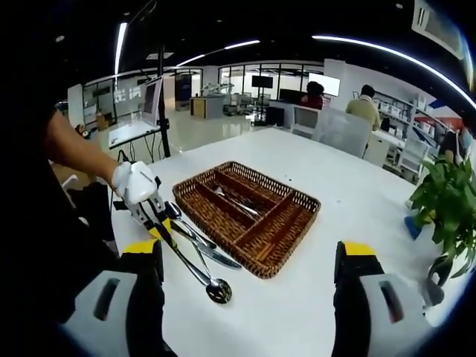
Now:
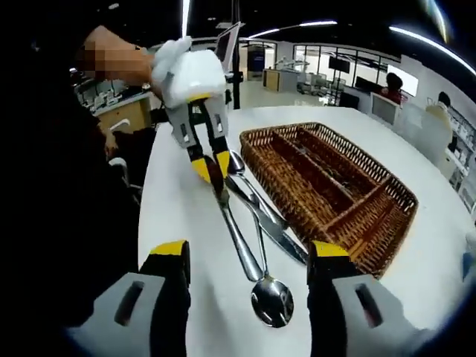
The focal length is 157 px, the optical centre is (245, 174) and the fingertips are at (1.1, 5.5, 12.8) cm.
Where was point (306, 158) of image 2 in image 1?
[220, 198]
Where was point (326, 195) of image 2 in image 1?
[239, 220]
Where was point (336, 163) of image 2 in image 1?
[246, 193]
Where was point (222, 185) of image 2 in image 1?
[170, 238]
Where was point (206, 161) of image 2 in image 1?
[157, 228]
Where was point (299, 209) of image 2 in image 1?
[218, 235]
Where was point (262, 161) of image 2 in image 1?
[189, 208]
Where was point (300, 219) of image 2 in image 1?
[220, 240]
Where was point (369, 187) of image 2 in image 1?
[271, 205]
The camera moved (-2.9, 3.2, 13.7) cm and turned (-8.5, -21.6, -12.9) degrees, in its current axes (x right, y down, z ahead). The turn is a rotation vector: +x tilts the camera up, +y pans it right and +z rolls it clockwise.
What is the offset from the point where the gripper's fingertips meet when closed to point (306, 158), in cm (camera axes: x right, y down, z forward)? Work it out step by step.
In image 1: (220, 198)
Lens distortion: too large to triangulate
Depth ~ 27.2 cm
Right of the camera ~ 11.2 cm
Down from the camera ~ -2.8 cm
Offset = (right, down, depth) - fingertips = (11.2, -2.8, 27.2) - (1.1, 5.5, 12.8) = (10.1, -8.3, 14.4) cm
Between the fingers? no
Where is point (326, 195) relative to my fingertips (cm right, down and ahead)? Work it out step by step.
In image 1: (239, 220)
Lens distortion: too large to triangulate
Depth ~ 24.1 cm
Right of the camera ~ 13.7 cm
Down from the camera ~ 3.7 cm
Offset = (right, down, depth) - fingertips = (13.7, 3.7, 24.1) - (1.1, 5.5, 12.8) = (12.6, -1.8, 11.3) cm
Between the fingers? no
